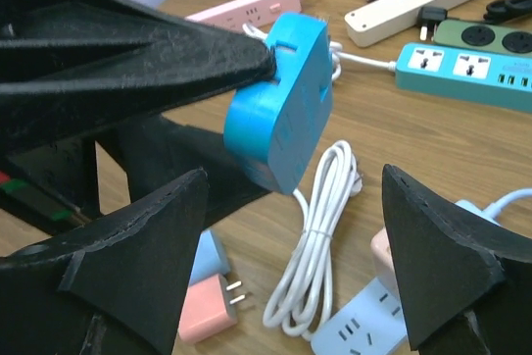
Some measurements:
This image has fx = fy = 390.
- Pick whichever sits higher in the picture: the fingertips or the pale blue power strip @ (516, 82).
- The pale blue power strip @ (516, 82) is higher in the picture.
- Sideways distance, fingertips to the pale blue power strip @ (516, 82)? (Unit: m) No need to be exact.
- Best guess: 0.22 meters to the right.
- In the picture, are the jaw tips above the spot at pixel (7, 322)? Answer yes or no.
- Yes.
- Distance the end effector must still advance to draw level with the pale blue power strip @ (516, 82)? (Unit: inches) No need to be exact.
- 8 inches or so.
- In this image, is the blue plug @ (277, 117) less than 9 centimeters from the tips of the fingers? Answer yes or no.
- yes
